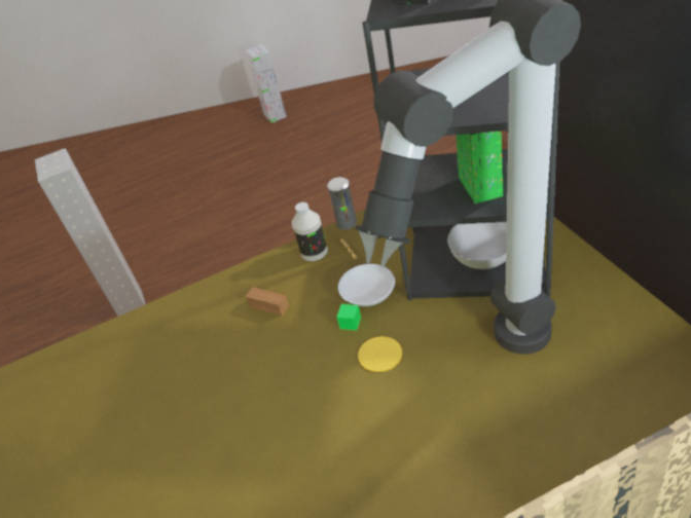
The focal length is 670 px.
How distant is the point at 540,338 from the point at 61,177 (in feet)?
6.17

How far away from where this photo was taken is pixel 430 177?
1.46 metres

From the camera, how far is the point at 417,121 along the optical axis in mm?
978

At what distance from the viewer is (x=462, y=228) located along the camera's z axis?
1.57 m

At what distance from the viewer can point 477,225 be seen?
5.162ft

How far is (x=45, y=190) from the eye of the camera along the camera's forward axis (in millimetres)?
2460

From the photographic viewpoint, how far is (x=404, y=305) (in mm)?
1502

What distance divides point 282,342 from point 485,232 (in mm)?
536

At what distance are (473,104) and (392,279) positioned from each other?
18.03 inches

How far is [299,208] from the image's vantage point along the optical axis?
159.3 cm

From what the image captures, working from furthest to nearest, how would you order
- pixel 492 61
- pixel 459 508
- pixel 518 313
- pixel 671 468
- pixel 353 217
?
pixel 353 217, pixel 518 313, pixel 459 508, pixel 671 468, pixel 492 61

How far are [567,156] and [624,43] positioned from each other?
1.263 ft

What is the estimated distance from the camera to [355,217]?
5.665 ft

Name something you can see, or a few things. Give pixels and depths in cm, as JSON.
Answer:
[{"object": "coaster", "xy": [379, 354], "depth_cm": 140.7}, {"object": "can", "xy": [341, 202], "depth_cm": 167.1}, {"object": "bowl", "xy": [366, 285], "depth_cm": 156.5}, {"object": "box", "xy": [480, 164], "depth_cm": 130.2}]

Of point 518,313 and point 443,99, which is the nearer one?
point 443,99

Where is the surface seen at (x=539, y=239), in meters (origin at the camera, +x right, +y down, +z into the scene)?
(0.340, -0.033, 1.183)

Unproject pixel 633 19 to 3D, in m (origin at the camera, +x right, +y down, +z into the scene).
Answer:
(0.555, -0.462, 1.302)

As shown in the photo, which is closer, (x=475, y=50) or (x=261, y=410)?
(x=475, y=50)
